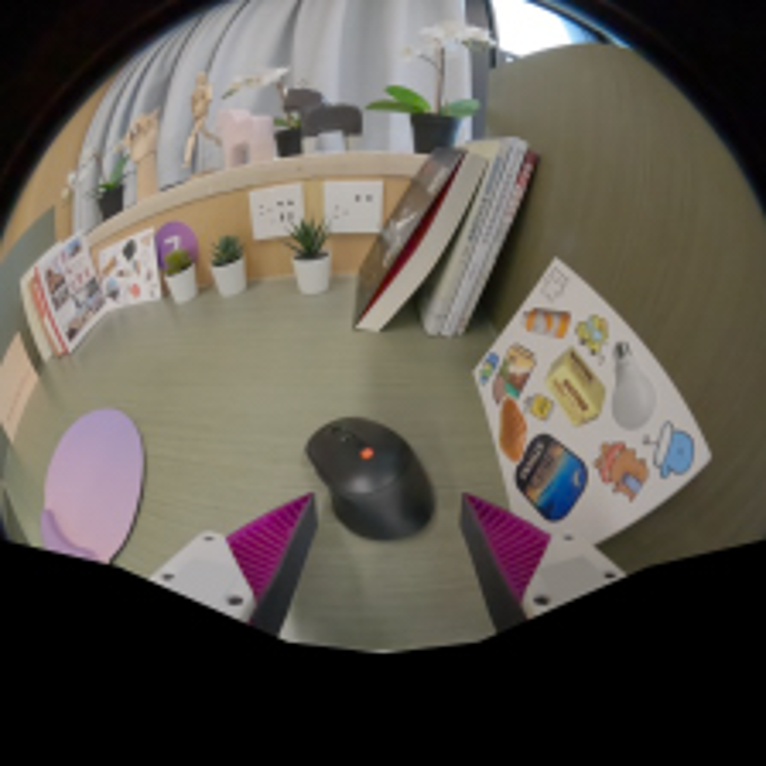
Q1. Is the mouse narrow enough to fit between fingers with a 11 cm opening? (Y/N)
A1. Y

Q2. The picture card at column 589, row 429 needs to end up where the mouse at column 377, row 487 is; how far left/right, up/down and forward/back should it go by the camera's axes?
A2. left 13.7 cm, down 3.7 cm, forward 2.5 cm

